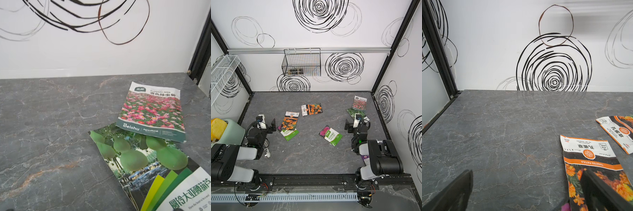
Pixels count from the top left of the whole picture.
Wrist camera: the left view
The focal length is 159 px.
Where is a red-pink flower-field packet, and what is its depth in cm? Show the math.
Location: (152, 112)
Opposite edges: (123, 103), (182, 116)
Span in the image = √((182 − 123)² + (116 − 103)²) = 60 px
Real span ≈ 11.1 cm
Distance = focal length × real span ÷ span in the image = 159 × 11.1 ÷ 60 = 29.4 cm
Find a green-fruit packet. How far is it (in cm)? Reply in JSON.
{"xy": [150, 166], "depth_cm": 22.4}
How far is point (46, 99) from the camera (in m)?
0.360
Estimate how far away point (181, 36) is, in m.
0.413
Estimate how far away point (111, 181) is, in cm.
21.6
